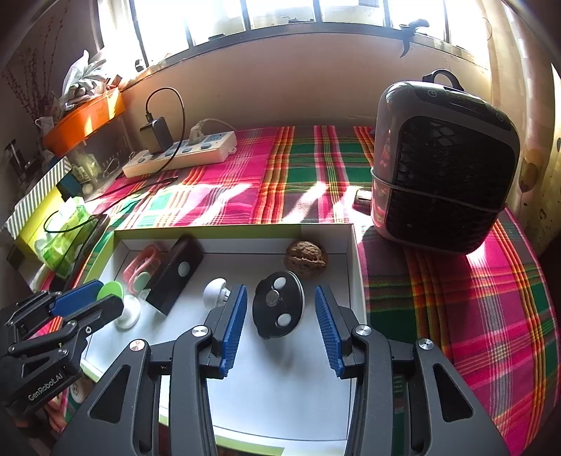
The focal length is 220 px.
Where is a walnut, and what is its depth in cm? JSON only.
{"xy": [306, 259], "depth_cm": 14.5}
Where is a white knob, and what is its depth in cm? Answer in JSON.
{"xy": [215, 295], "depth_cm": 13.9}
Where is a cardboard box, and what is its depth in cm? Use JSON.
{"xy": [281, 399], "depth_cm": 10.7}
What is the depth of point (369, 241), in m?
0.179
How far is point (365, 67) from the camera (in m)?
0.299
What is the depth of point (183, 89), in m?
0.384
